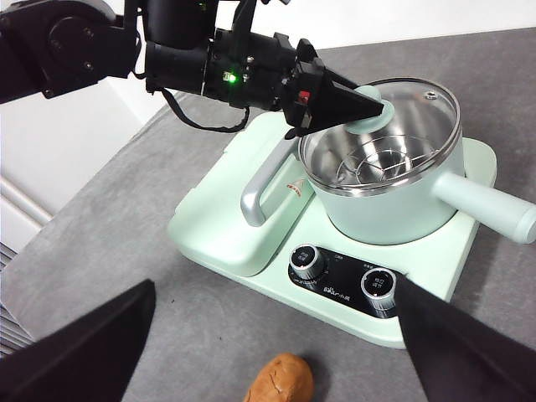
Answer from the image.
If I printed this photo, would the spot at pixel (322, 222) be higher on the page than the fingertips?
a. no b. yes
b. yes
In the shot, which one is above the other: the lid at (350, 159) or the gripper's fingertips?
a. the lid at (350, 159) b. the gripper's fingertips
a. the lid at (350, 159)
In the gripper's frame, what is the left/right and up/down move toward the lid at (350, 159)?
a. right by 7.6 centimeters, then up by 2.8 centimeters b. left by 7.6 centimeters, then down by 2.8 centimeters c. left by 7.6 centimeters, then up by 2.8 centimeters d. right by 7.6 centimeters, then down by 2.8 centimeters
d. right by 7.6 centimeters, then down by 2.8 centimeters
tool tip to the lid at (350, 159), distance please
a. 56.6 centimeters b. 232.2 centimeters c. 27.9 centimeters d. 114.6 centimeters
c. 27.9 centimeters
